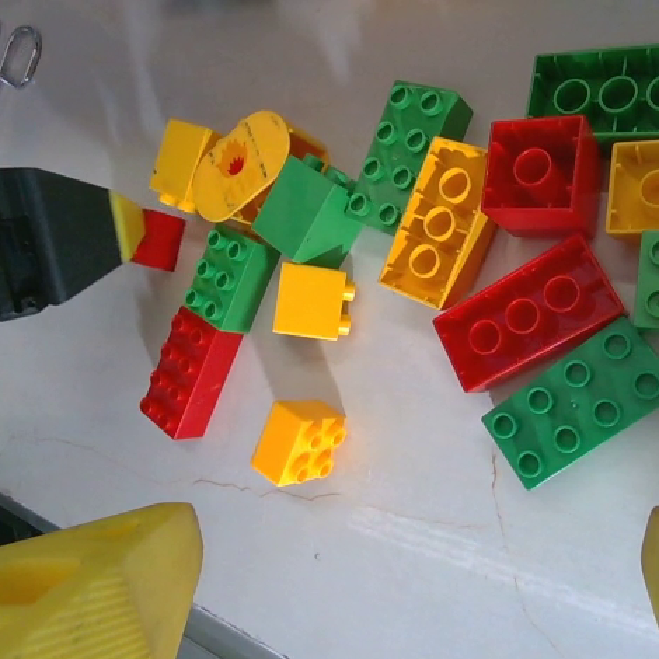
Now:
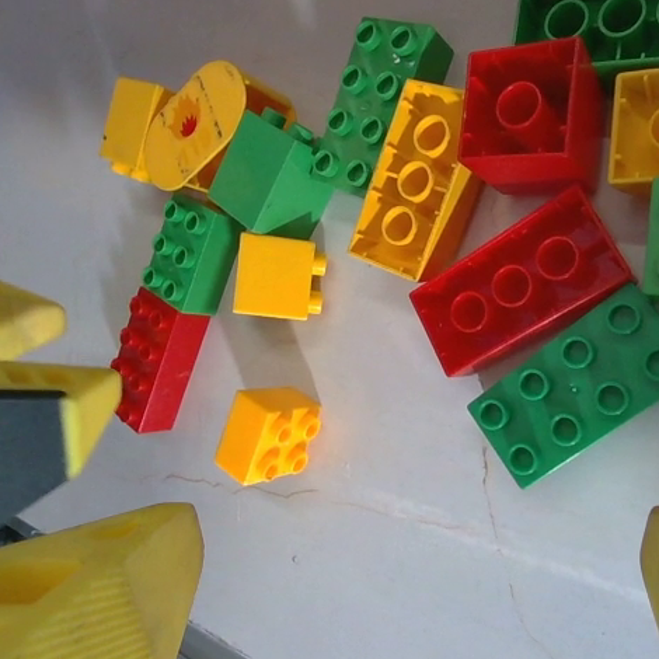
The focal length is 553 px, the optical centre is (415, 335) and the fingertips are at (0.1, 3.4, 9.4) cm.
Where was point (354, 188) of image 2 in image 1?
[384, 227]
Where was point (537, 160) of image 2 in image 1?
[547, 213]
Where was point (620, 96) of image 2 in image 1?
[616, 161]
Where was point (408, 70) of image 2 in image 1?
[435, 128]
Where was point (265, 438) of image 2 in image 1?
[299, 443]
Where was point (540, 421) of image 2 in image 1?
[545, 431]
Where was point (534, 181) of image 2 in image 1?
[543, 228]
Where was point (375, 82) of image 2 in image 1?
[405, 136]
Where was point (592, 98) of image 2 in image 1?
[593, 163]
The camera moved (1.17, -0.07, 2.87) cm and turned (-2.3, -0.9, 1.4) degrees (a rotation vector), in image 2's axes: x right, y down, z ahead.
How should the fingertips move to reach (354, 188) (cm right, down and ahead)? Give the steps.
In image 1: (384, 227)
Lens distortion: small
With the camera's turn undone = (384, 227) rotated by (2.3, 0.9, -1.4) degrees = (390, 205)
Shift in x = 390 - 354 = 36 px
Pixels from centre = 390 - 415 = -25 px
Depth = (focal length × move right - pixels from centre × move ahead) / shift = (553 × 1.17 - (-25) × 2.87) / 36 = (647.01 - (-71.75)) / 36 = 718.76 / 36 = 20.0 cm
Right of the camera = (x - centre x) × depth / focal length = (354 - 415) × 20.0 / 553 = -2.2 cm
Down from the camera = (y - centre y) × depth / focal length = (188 - 335) × 20.0 / 553 = -5.3 cm
Offset = (right, down, depth) - fingertips = (-2.2, -5.3, 20.0) - (0.1, 3.4, 9.4) = (-2.3, -8.7, 10.6) cm
Would the fingertips close on that exact spot? no
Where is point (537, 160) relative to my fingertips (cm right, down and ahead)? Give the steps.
In image 1: (547, 213)
Lens distortion: small
With the camera's turn undone = (547, 213) rotated by (2.3, 0.9, -1.4) degrees = (554, 186)
Shift in y = 186 - 160 = 26 px
Pixels from centre = 186 - 335 = -149 px
Depth = (focal length × move down - pixels from centre × move ahead) / shift = (553 × (-0.07) - (-149) × 2.87) / 26 = (-38.71 - (-427.63)) / 26 = 388.92 / 26 = 15.0 cm
Right of the camera = (x - centre x) × depth / focal length = (537 - 415) × 15.0 / 553 = 3.3 cm
Down from the camera = (y - centre y) × depth / focal length = (160 - 335) × 15.0 / 553 = -4.7 cm
Offset = (right, down, depth) - fingertips = (3.3, -4.7, 15.0) - (0.1, 3.4, 9.4) = (3.2, -8.1, 5.6) cm
Would the fingertips close on that exact spot? no
